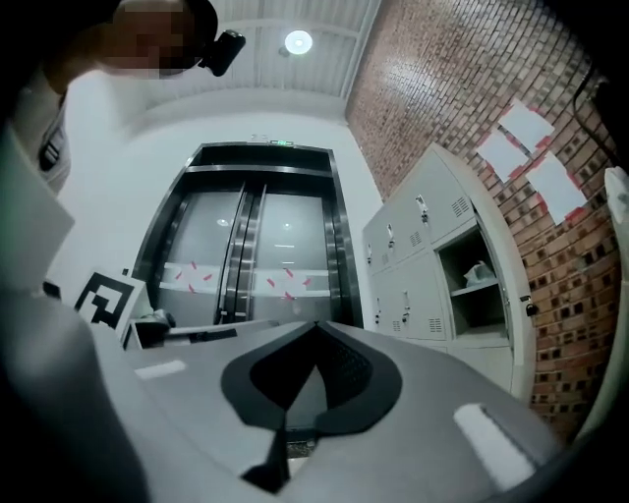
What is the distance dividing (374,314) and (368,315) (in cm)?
5.4

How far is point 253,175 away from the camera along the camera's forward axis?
58.36 inches

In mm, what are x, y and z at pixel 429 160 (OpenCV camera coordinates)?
(565, -443, 565)

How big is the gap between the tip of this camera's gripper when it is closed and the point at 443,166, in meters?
0.82

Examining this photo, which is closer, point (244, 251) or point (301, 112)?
point (244, 251)

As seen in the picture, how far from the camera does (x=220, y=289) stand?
1.04 meters

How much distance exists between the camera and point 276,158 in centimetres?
180.2

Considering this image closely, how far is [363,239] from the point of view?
4.136 feet

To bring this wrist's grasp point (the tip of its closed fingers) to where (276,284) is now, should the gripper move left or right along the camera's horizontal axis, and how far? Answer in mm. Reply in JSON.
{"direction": "left", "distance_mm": 328}

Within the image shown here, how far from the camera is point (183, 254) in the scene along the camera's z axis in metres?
1.14

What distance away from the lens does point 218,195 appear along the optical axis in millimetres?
1480

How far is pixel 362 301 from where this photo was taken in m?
1.06

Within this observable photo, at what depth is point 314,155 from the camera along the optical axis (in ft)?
5.95

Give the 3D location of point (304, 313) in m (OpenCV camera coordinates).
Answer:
(-0.098, 0.525, 1.158)

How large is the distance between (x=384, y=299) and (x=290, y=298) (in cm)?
73.0

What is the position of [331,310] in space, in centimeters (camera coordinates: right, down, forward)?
(13.1, 51.6, 119.7)

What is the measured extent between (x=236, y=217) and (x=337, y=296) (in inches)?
47.19

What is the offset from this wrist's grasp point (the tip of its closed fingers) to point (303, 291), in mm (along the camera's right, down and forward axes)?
(-103, 300, 1128)

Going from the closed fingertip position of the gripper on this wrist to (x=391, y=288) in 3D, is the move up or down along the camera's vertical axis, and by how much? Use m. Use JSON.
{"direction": "down", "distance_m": 0.191}

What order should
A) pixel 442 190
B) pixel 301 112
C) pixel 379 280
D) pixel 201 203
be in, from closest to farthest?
pixel 442 190 < pixel 379 280 < pixel 201 203 < pixel 301 112

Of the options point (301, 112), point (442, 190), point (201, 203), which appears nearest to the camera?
point (442, 190)

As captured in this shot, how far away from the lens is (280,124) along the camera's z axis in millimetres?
2044

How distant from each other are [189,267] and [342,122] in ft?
11.72

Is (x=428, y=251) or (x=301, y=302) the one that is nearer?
(x=428, y=251)

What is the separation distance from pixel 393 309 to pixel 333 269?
2.088 ft

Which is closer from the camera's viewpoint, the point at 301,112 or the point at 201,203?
the point at 201,203

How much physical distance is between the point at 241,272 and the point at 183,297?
1.887 ft
